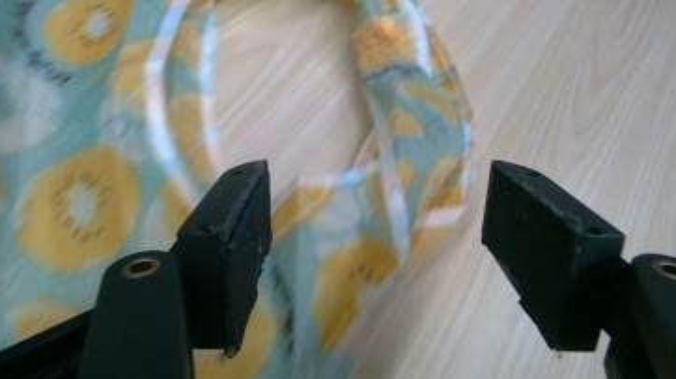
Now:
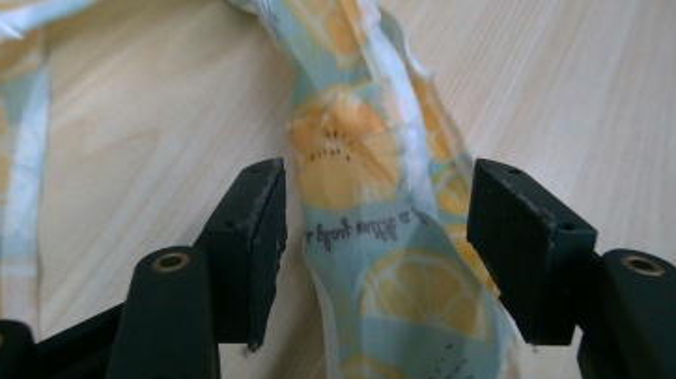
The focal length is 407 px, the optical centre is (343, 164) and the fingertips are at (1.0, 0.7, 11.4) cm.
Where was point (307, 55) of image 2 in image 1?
out of view
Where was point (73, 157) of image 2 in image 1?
[229, 54]
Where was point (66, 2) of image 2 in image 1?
out of view
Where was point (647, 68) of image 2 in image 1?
[573, 36]
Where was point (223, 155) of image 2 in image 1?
[311, 61]
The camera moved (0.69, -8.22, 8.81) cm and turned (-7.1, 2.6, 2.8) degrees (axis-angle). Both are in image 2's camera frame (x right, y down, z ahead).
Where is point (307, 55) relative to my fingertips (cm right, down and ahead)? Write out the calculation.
Match in image 1: out of view, so can't triangulate
Depth by eye ≈ 11.2 cm
Right of the camera = (x - centre x) · depth / focal length = (307 - 343) · 11.2 / 407 = -1.0 cm
Down from the camera = (y - centre y) · depth / focal length = (55 - 164) · 11.2 / 407 = -3.0 cm
From the fingertips = (right, down, depth) - fingertips = (-1.0, -3.0, 11.2) - (1.0, 0.7, 11.4) = (-2.0, -3.7, -0.2) cm
Between the fingers? no
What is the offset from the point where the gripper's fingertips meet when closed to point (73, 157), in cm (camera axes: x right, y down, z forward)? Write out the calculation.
Match in image 1: (229, 54)
Lens distortion: small
With the camera's turn undone = (229, 54) rotated by (7.1, -2.6, -2.8) degrees = (197, 2)
Disparity in y = 2 - 157 = -155 px
Pixels from centre = 2 - 164 = -162 px
Depth = (focal length · move down - pixels from centre · move ahead) / disparity = (407 · (-8.22) - (-162) · 8.81) / (-155) = (-3345.54 - (-1427.22)) / (-155) = -1918.32 / (-155) = 12.4 cm
Right of the camera = (x - centre x) · depth / focal length = (73 - 343) · 12.4 / 407 = -8.2 cm
Down from the camera = (y - centre y) · depth / focal length = (157 - 164) · 12.4 / 407 = -0.2 cm
From the fingertips = (right, down, depth) - fingertips = (-8.2, -0.2, 12.4) - (1.0, 0.7, 11.4) = (-9.2, -0.9, 1.0) cm
Between the fingers? no
